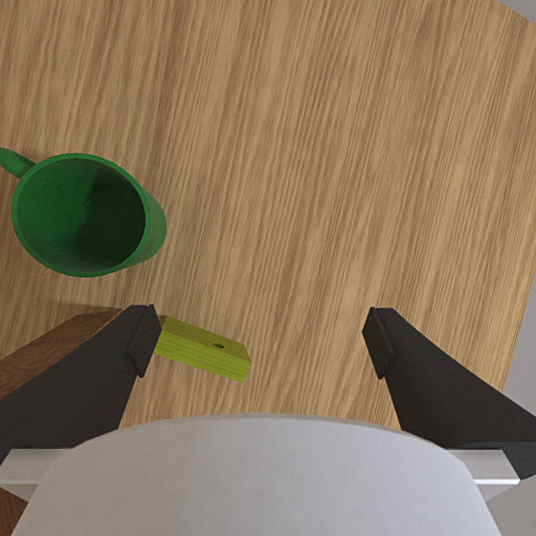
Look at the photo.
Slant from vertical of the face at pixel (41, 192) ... 0 deg
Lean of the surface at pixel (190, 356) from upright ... 90 deg
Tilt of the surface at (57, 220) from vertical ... 0 deg
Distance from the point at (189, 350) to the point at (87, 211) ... 15.1 cm
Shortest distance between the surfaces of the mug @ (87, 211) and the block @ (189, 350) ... 5.6 cm
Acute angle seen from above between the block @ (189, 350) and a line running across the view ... 26 deg
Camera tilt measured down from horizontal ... 75 deg
